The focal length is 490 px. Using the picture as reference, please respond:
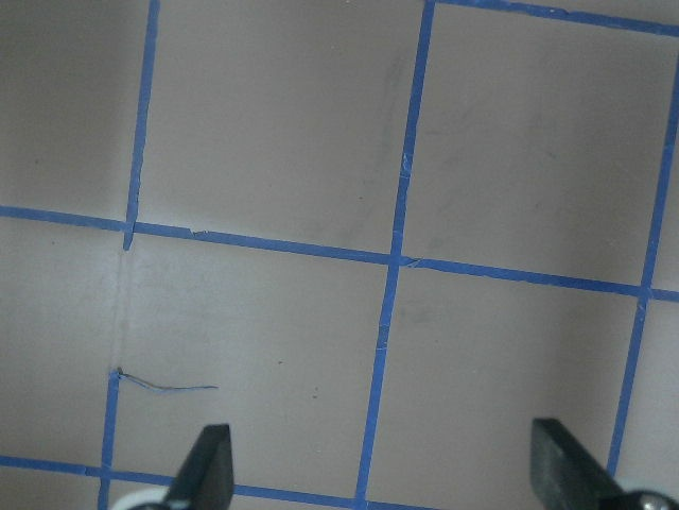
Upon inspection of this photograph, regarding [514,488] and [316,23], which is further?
[514,488]

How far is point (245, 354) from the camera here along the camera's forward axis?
46.5 cm

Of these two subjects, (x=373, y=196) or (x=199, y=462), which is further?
(x=373, y=196)

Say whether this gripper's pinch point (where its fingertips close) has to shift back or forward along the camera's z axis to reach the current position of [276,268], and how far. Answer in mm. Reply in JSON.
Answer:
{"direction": "forward", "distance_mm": 298}

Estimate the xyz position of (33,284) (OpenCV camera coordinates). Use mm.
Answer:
(-287, 27, 457)

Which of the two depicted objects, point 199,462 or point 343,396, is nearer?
point 199,462

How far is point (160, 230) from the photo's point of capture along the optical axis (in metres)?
0.455

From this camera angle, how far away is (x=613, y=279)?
46.2 cm

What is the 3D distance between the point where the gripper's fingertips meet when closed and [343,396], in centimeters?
31.9

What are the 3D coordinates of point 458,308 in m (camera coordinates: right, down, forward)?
(0.110, 0.050, 0.463)

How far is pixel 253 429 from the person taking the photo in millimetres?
471

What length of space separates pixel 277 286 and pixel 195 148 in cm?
14.6

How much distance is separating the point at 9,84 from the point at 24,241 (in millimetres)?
142

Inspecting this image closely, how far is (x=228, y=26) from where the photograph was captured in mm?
440

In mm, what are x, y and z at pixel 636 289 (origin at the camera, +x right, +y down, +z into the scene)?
(277, 32, 463)

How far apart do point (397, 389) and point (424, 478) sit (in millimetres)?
93

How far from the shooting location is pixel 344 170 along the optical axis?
452mm

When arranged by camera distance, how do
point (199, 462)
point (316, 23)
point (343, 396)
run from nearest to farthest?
point (199, 462) < point (316, 23) < point (343, 396)

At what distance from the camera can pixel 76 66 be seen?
44.2cm

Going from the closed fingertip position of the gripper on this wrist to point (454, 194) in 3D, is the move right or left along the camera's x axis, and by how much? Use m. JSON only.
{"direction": "right", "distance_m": 0.092}

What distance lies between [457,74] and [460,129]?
4.8 centimetres

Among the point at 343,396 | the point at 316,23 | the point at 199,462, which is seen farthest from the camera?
the point at 343,396

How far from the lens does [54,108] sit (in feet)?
1.459

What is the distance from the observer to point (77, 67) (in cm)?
44.2

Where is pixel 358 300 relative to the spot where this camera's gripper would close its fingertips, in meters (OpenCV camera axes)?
(0.004, -0.015, 0.302)

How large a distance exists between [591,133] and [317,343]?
318 millimetres

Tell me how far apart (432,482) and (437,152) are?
315 millimetres
